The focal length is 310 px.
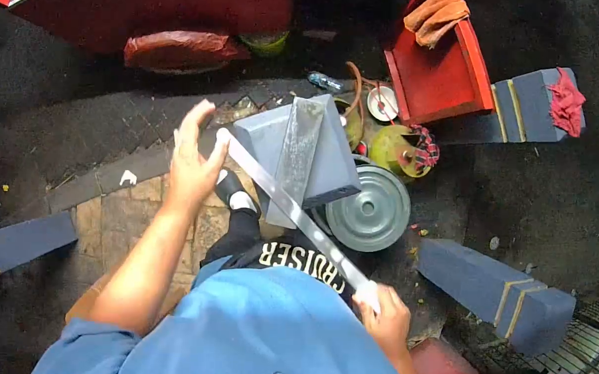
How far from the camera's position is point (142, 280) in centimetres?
38.3

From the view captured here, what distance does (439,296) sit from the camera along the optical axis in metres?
1.627

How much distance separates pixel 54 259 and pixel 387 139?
1.815 metres

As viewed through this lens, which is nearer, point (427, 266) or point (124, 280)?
point (124, 280)

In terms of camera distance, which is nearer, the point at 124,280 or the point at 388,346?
the point at 124,280

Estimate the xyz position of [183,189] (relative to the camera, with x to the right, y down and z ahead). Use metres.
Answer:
(-0.160, 0.003, 0.406)

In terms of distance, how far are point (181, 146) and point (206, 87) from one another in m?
1.255

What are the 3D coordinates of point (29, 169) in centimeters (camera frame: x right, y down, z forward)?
(-183.5, -14.4, 150.0)

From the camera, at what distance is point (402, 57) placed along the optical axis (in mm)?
1161

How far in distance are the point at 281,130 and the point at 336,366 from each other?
1.138 ft

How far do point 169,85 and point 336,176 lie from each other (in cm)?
137.5

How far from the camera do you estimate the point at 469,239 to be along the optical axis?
5.431ft

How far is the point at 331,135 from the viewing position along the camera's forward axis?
19.21 inches

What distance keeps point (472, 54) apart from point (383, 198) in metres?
0.601

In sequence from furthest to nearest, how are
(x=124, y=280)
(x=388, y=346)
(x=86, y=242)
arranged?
(x=86, y=242) → (x=388, y=346) → (x=124, y=280)

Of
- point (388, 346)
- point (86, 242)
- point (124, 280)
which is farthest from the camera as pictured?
point (86, 242)

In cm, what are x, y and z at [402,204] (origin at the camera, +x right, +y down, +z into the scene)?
(37.8, 6.2, 107.9)

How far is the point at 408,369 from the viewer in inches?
17.50

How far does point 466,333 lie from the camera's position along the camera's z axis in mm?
1662

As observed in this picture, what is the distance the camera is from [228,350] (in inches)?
9.56

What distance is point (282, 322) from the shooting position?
12.86 inches

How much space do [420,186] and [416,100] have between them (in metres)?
0.492
